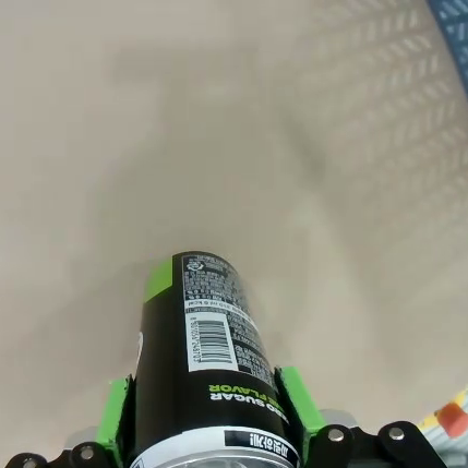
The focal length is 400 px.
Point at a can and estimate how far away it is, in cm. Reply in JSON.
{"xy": [212, 458], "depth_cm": 9.3}
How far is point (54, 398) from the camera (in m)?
0.266
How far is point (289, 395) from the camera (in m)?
0.120
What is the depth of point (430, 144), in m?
0.224
